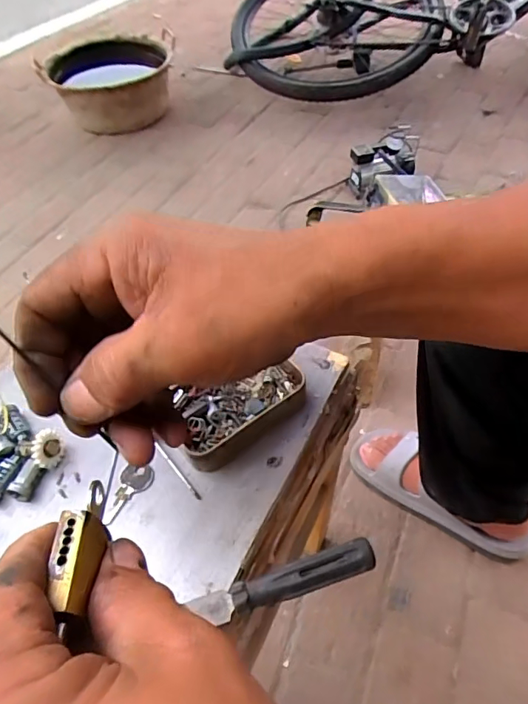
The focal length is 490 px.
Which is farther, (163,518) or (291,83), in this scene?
(291,83)

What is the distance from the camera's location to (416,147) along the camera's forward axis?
1.23 m

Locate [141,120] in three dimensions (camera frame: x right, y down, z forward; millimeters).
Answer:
(-362, -685, 1447)

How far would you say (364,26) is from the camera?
1.43 metres

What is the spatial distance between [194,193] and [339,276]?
1119 mm

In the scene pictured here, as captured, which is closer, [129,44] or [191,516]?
[191,516]

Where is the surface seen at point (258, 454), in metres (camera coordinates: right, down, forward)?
(-0.004, 0.067, 0.320)

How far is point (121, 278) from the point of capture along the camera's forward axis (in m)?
0.18

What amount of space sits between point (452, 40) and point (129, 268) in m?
1.60

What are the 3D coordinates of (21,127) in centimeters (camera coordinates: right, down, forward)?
(-75.2, -69.7, 152.0)

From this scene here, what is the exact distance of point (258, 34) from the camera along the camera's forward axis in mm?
1516

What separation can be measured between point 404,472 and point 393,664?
24.0 cm

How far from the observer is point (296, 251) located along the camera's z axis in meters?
0.19

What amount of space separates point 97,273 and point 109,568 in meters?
0.11

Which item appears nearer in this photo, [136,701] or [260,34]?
[136,701]

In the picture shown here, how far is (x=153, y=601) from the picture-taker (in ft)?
0.49

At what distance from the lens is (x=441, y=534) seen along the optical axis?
2.328 ft

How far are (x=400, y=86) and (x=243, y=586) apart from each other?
1514mm

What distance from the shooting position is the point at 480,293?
23.3 cm

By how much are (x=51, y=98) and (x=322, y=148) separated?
3.097 ft

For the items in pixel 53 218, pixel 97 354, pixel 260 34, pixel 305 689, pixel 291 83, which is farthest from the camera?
pixel 260 34

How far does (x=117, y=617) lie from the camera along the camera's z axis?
14.6 centimetres

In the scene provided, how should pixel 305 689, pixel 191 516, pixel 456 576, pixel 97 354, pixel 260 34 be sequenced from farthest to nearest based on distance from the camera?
pixel 260 34
pixel 456 576
pixel 305 689
pixel 191 516
pixel 97 354
